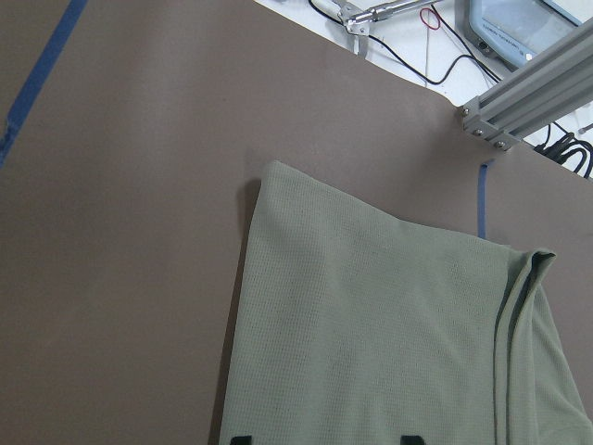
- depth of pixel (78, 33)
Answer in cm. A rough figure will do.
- 31 cm
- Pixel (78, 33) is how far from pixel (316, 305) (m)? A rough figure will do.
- 0.26 m
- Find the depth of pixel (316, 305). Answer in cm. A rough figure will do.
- 32 cm
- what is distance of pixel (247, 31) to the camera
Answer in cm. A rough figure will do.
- 38 cm
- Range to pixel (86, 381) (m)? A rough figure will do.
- 0.24 m
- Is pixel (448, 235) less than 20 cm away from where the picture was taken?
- No
